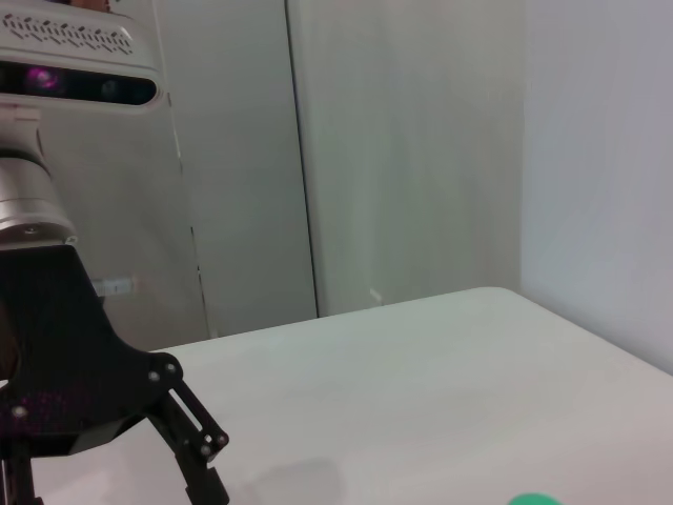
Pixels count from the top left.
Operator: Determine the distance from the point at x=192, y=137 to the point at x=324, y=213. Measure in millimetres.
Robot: 554 millimetres
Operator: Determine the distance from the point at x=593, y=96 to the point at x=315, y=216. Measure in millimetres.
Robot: 1835 millimetres
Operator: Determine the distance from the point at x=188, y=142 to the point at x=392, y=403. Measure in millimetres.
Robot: 1954 millimetres
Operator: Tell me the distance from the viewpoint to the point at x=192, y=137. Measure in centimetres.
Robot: 233.3 centimetres
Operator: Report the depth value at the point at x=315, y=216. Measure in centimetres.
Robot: 242.7 centimetres
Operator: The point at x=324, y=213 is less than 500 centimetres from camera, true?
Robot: yep
